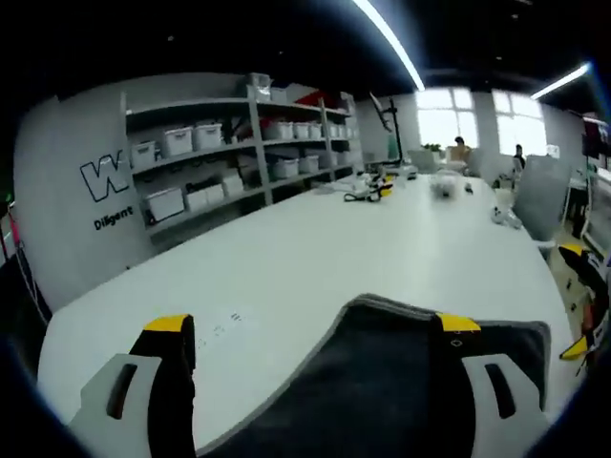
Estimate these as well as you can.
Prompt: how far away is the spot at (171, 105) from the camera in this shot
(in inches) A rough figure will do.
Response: 52

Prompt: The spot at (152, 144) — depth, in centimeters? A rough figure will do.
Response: 136

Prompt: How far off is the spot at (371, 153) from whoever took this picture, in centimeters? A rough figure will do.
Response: 520

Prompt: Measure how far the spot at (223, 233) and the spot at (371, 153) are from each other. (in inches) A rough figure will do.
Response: 210

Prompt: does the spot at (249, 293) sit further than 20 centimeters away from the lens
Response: Yes.

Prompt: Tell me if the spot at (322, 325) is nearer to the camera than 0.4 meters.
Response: Yes.

